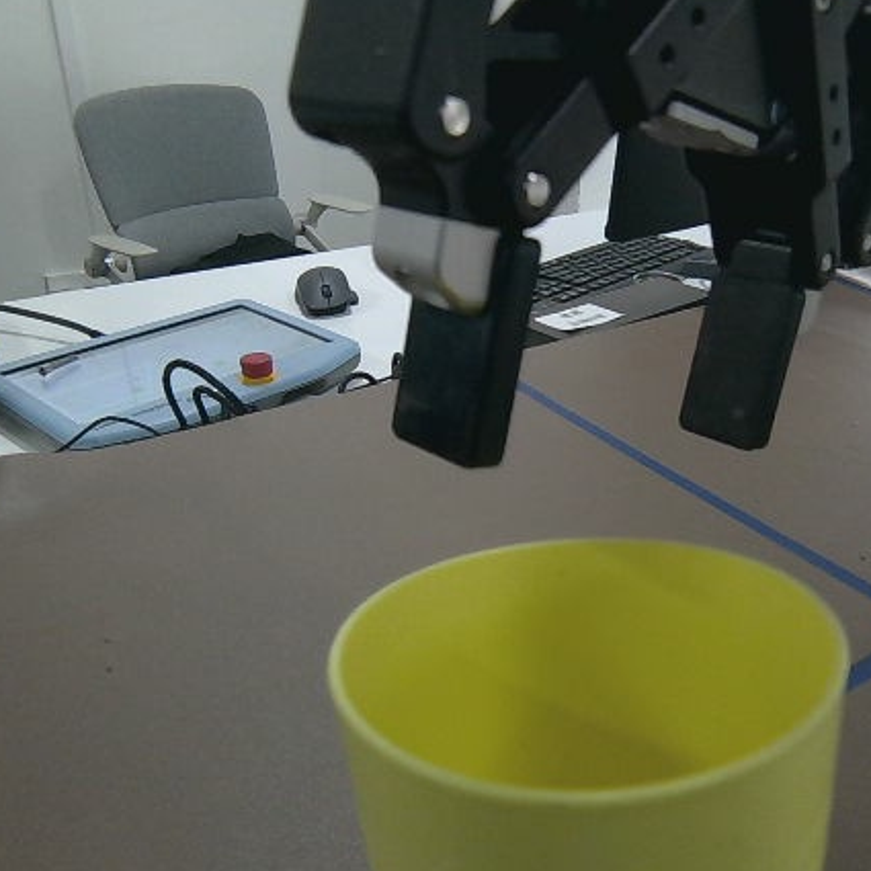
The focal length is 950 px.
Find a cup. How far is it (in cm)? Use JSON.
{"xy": [593, 726], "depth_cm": 16.9}
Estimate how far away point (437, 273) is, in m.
0.156
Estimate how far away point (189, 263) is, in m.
1.945
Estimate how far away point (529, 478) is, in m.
0.570
